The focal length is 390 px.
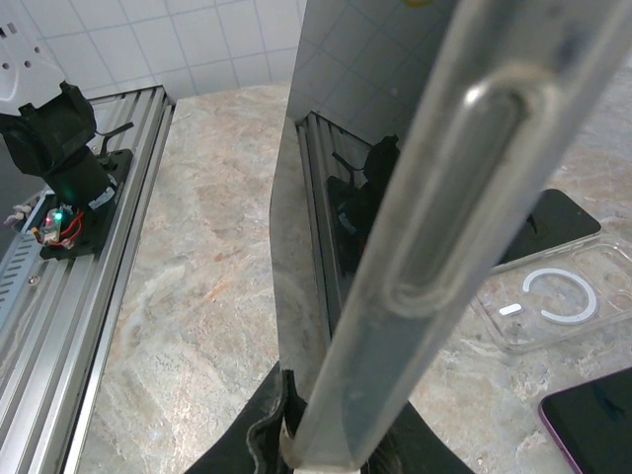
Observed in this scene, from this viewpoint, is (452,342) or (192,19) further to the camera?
(192,19)

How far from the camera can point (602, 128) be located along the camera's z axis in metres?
0.474

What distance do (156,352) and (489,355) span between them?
279 millimetres

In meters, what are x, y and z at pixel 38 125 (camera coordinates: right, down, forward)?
(-0.279, -0.110, 0.378)

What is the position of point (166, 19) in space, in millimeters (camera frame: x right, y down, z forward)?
(-256, -364, 638)

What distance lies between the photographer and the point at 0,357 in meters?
0.355

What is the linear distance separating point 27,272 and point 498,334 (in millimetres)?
488

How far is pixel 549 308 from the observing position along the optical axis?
0.319m

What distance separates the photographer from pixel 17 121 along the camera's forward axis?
0.366 m

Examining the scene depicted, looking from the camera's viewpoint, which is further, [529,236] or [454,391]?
[529,236]

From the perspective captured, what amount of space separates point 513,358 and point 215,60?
66.9cm

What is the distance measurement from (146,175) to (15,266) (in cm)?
18.8

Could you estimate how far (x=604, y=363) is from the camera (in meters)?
0.284

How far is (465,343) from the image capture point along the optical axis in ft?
1.014

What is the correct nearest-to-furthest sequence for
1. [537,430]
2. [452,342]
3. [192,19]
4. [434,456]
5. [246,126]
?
[434,456] → [537,430] → [452,342] → [246,126] → [192,19]

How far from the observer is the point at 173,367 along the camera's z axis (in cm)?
32.6

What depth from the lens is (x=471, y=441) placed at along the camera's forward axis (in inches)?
10.26
